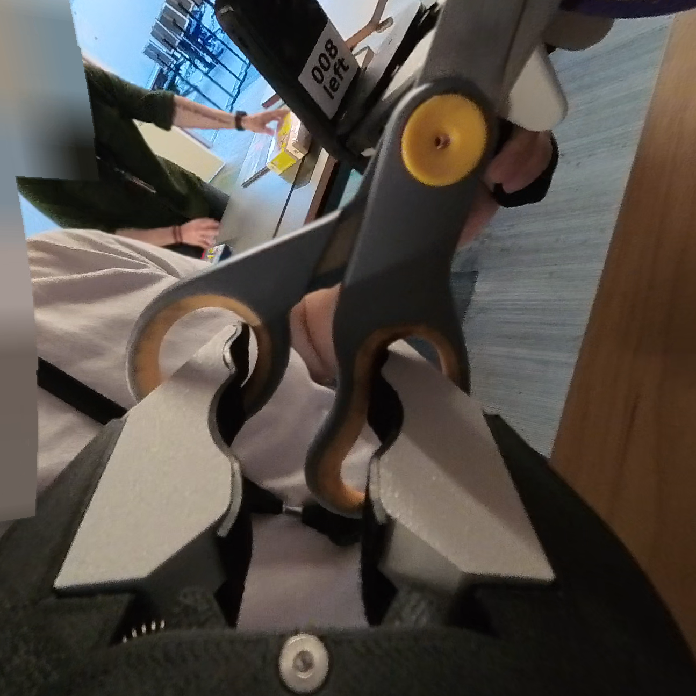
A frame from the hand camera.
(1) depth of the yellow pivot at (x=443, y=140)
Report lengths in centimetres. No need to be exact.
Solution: 9 cm
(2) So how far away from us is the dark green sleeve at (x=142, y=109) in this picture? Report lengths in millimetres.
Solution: 1532 mm
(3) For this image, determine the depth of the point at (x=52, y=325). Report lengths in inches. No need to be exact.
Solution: 11 in
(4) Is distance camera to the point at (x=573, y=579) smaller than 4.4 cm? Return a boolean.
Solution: False
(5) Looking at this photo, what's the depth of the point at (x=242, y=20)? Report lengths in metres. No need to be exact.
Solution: 0.21 m
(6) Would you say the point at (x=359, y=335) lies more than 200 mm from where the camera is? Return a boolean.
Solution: False
